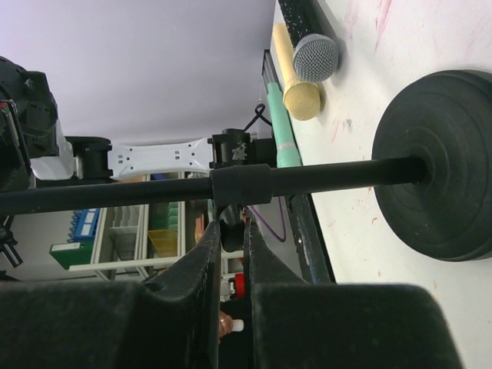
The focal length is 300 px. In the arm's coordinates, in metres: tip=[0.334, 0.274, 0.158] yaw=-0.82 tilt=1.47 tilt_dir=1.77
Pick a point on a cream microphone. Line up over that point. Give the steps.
Cream microphone: pixel (301, 94)
Going straight down, the gripper lands at: (458, 211)
Offset right in the image ≈ -0.258 m
Offset up in the image ≈ 0.053 m
Image right, in the arm's axes = (cos(yaw), sin(yaw)) = (cos(-0.82), sin(-0.82)) = (0.682, -0.731)
Image up, in the arm's axes = (-sin(yaw), cos(yaw)) = (0.731, 0.682)
Move = offset right * image right + offset up * image up = -0.258 * (0.682, -0.731) + 0.053 * (0.731, 0.682) = (-0.137, 0.225) m
Target = tip + move = (0.334, 0.274) + (-0.137, 0.225) = (0.197, 0.499) m
Length of the move = sqrt((-0.137)^2 + 0.225^2) = 0.263 m
Already lined up (within 0.02 m)? 0.263 >= 0.02, so no
